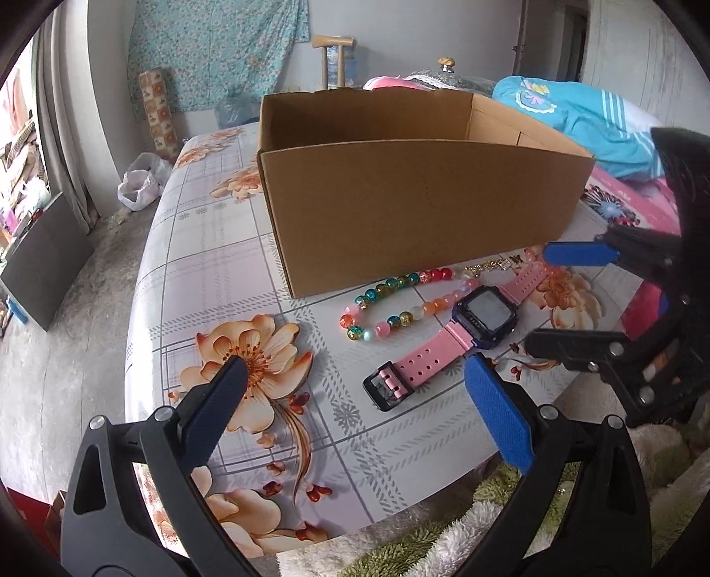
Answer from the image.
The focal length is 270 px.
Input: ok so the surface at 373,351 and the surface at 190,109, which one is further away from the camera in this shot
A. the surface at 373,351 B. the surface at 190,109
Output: B
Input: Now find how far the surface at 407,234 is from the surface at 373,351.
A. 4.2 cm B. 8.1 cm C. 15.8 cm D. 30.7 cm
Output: B
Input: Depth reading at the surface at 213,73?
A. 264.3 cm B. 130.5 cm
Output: B
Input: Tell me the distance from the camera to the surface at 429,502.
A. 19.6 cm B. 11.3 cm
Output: B
